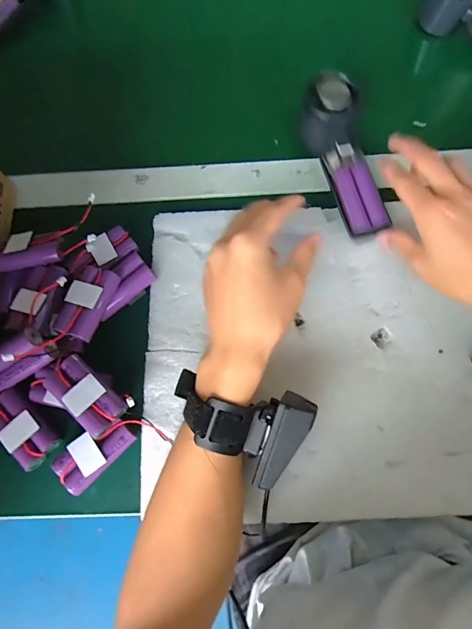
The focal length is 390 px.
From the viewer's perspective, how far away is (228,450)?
267mm

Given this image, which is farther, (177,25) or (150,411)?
(177,25)

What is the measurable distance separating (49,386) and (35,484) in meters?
0.09

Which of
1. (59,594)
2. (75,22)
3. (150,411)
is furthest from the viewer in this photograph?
(59,594)

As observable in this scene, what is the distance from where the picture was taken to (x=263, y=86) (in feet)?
2.00

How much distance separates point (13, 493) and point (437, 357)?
15.12 inches

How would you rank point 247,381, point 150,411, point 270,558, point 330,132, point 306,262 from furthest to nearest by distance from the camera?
point 270,558, point 330,132, point 150,411, point 306,262, point 247,381

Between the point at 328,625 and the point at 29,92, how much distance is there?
0.68 meters

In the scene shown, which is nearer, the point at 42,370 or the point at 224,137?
the point at 42,370

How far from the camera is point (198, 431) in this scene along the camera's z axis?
265mm

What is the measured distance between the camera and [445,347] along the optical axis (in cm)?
34.3

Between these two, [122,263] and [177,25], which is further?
[177,25]

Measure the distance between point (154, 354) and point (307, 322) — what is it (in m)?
0.14

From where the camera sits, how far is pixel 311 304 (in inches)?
14.19

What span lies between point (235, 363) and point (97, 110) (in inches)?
20.37

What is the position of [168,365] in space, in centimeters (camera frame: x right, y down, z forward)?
(-6.0, 4.6, 34.8)

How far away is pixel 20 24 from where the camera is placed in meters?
0.51

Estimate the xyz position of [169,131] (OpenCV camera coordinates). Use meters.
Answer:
(-0.108, -0.296, 0.631)

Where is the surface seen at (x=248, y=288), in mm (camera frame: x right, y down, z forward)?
(9, -18, 271)

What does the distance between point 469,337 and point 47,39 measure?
2.089ft

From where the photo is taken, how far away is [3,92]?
0.51m

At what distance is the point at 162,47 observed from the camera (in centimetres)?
59.8

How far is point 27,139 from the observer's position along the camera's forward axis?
54.2cm
